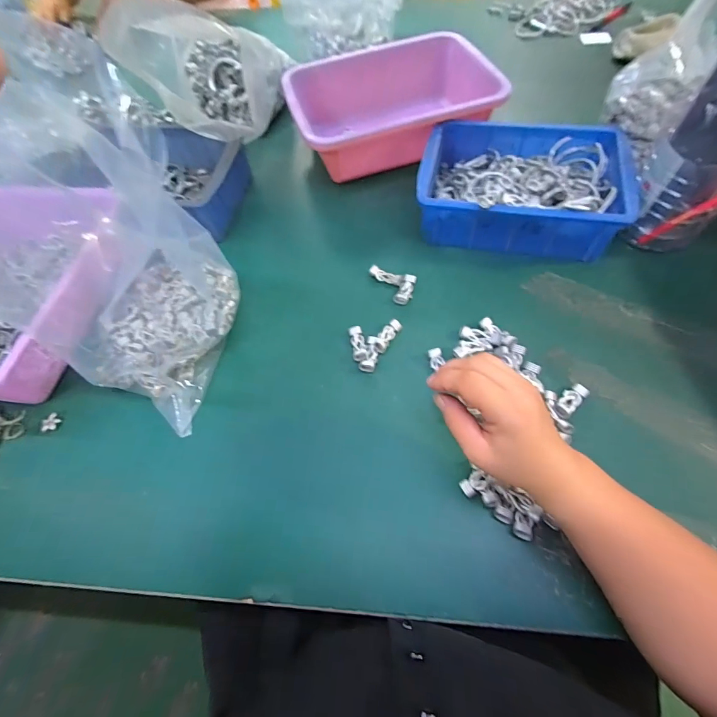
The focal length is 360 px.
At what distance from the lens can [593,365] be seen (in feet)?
1.264

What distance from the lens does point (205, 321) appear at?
1.403 feet

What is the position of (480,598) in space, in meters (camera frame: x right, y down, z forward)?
(0.100, 0.197, 0.291)

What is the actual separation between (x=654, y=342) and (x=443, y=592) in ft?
1.111

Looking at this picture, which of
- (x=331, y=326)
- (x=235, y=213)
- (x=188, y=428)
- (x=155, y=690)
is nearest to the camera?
(x=188, y=428)

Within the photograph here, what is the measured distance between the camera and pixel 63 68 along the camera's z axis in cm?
80.4

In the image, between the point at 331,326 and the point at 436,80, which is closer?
the point at 331,326

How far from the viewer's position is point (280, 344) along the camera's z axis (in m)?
0.433

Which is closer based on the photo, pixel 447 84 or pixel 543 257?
pixel 543 257

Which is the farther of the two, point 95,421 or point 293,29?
point 293,29

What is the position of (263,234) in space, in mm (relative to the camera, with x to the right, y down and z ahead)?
(-137, -179, 537)

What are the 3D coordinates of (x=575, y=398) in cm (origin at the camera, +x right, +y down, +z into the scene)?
(22.0, 4.1, 36.1)

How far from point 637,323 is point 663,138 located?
0.680 ft

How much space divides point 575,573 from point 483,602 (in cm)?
8.0

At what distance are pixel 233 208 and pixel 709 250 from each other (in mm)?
653

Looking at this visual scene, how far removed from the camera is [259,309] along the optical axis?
1.504 ft

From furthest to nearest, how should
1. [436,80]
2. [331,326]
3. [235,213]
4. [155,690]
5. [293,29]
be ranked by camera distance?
[155,690]
[293,29]
[436,80]
[235,213]
[331,326]

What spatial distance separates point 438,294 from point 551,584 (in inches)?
12.22

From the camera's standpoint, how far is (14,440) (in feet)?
1.313

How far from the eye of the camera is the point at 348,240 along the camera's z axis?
522 mm

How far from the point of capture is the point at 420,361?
0.398m

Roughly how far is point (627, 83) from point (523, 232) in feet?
0.766

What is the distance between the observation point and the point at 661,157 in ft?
1.302
